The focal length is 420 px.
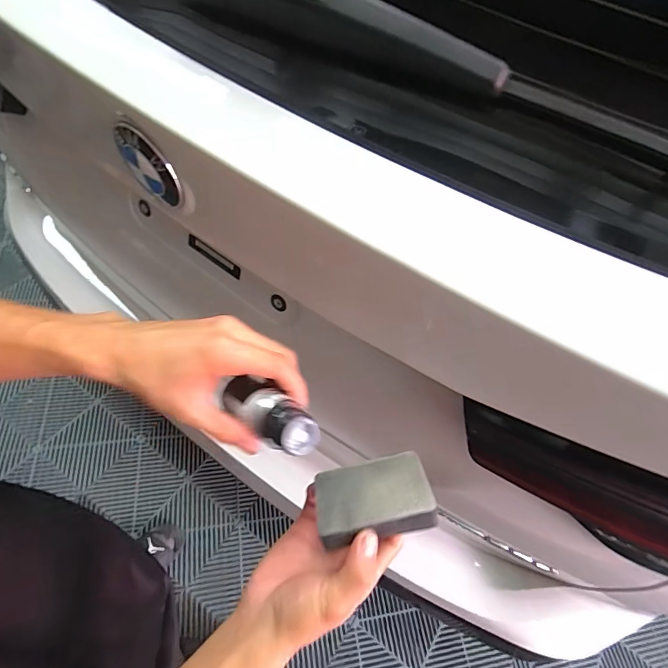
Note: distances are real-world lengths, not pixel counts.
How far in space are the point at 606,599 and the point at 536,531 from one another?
180 mm

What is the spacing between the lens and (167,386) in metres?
0.272

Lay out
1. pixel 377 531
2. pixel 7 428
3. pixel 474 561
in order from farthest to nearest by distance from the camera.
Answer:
pixel 7 428, pixel 474 561, pixel 377 531

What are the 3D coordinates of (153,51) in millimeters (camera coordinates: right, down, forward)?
(-203, -318, 475)

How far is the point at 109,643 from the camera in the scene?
0.354m

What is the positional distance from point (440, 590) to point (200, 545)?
0.703 meters

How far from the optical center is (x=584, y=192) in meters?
0.290

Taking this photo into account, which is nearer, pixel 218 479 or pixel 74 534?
pixel 74 534

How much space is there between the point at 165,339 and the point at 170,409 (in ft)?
0.151

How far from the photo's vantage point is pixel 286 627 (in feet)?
0.926

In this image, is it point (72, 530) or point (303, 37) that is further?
point (72, 530)

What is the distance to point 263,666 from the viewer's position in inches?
10.99

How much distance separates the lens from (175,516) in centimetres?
114.9

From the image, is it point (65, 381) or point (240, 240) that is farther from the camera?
point (65, 381)

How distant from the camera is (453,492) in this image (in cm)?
49.8

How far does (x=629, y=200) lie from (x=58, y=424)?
56.21 inches

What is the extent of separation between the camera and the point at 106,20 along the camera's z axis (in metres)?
0.456

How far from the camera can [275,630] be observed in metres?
0.284

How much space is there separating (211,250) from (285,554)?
35.5 cm

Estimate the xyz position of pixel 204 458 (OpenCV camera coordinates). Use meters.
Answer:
(-0.385, 0.368, 1.250)

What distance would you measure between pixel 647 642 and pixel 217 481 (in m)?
1.221

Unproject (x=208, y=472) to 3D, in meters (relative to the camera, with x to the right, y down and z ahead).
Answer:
(-0.366, 0.405, 1.230)

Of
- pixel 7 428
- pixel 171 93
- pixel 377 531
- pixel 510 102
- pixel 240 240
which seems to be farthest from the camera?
pixel 7 428
